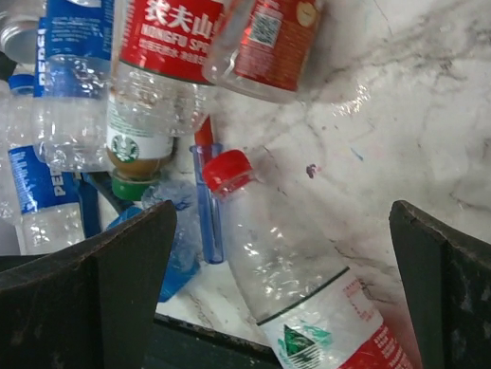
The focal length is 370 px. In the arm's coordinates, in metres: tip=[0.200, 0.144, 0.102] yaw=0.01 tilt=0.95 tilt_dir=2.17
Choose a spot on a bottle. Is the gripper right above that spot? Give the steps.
Bottle: pixel (329, 339)
Going straight down, the gripper lands at: (379, 178)
Gap right in the image ≈ -0.005 m
Gap up in the image ≈ -0.080 m
Image right, in the arm's axes = (cos(yaw), sin(yaw)) = (cos(0.01), sin(0.01)) = (1.000, 0.010)
Image up, in the arm's axes = (-sin(yaw), cos(yaw)) = (-0.010, 1.000)
Move = gap right × image right + gap up × image up = -0.005 × (1.000, 0.010) + (-0.080) × (-0.010, 1.000) = (-0.004, -0.080) m
Goal = tip + move = (0.200, 0.144) + (-0.004, -0.080) = (0.196, 0.064) m
Length of the move = √((-0.004)² + (-0.080)²) = 0.080 m
Lined up (within 0.02 m)? 0.080 ≥ 0.02, so no
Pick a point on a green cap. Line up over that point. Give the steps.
Green cap: pixel (127, 188)
Going straight down, the gripper lands at: (379, 178)
Gap right in the image ≈ -0.207 m
Gap up in the image ≈ -0.021 m
Image right, in the arm's axes = (cos(yaw), sin(yaw)) = (cos(0.01), sin(0.01)) = (1.000, 0.010)
Image up, in the arm's axes = (-sin(yaw), cos(yaw)) = (-0.010, 1.000)
Move = gap right × image right + gap up × image up = -0.207 × (1.000, 0.010) + (-0.021) × (-0.010, 1.000) = (-0.207, -0.023) m
Goal = tip + move = (0.200, 0.144) + (-0.207, -0.023) = (-0.007, 0.121) m
Length of the move = √((-0.207)² + (-0.023)²) = 0.208 m
Lined up before moving (within 0.02 m)? 0.208 ≥ 0.02, so no
